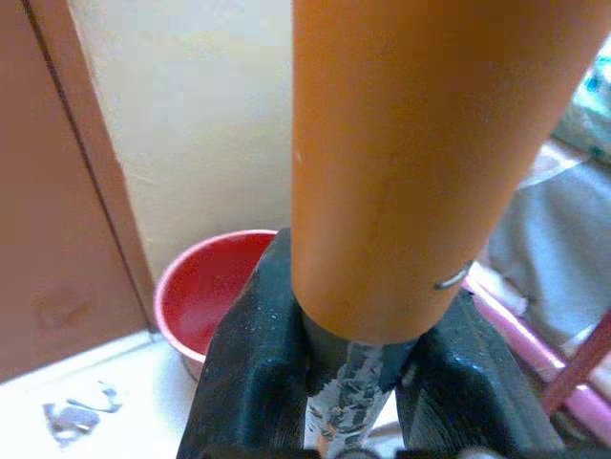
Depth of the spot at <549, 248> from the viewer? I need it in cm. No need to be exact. 54
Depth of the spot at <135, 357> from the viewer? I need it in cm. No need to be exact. 83
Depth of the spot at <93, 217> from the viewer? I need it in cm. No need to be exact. 62
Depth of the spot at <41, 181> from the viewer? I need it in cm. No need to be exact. 54
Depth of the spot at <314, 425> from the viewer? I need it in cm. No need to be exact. 8
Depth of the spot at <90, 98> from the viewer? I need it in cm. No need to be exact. 50
